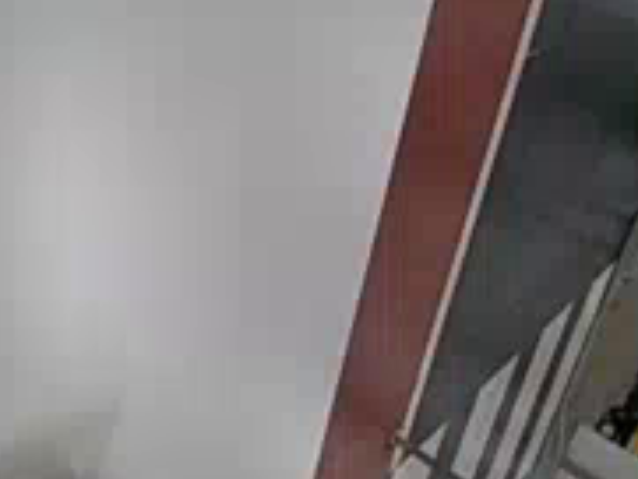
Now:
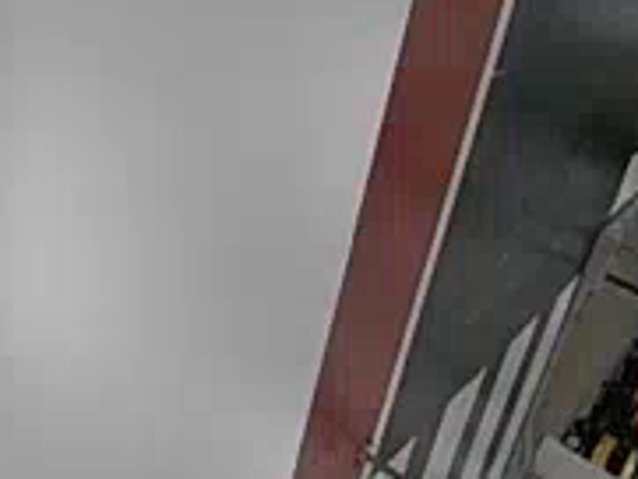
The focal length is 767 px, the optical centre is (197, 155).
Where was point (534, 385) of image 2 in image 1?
[567, 373]
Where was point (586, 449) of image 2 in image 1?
[622, 437]
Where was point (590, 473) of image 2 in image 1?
[626, 462]
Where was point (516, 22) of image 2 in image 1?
[550, 0]
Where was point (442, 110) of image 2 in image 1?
[474, 91]
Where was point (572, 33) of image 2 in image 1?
[609, 12]
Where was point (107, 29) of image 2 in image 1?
out of view
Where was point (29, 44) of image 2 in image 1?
out of view
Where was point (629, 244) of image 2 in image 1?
out of view
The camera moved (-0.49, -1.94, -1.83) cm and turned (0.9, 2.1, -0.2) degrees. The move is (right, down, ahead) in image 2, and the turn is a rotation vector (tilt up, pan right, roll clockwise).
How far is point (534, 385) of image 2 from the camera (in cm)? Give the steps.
Match in image 1: (567, 373)
Lens distortion: small
With the camera's turn undone = (567, 373) rotated by (-0.9, -2.1, 0.2) degrees = (534, 384)
Parallax in y = 384 - 385 = -1 px, too small to triangulate
Depth by eye ≈ 604.5 cm
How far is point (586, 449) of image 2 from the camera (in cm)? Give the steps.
Match in image 1: (622, 437)
Lens distortion: small
With the camera's turn undone = (622, 437) rotated by (-0.9, -2.1, 0.2) degrees = (587, 447)
Parallax in y = 447 - 449 = -2 px, too small to triangulate
Depth by eye ≈ 841.9 cm
